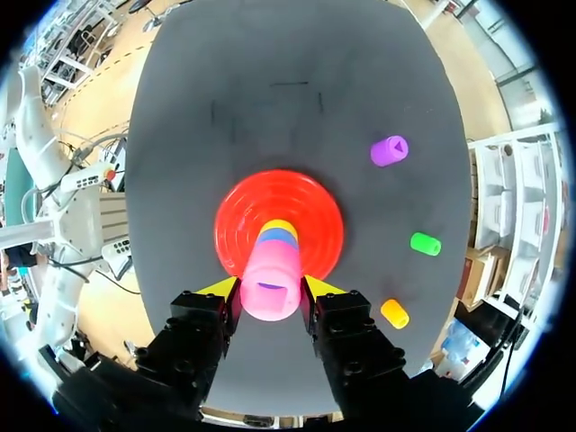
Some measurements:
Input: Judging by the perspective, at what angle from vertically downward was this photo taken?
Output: About 7°
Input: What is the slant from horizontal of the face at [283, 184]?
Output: About 1°
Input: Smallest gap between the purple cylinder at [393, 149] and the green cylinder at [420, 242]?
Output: About 0.117 m
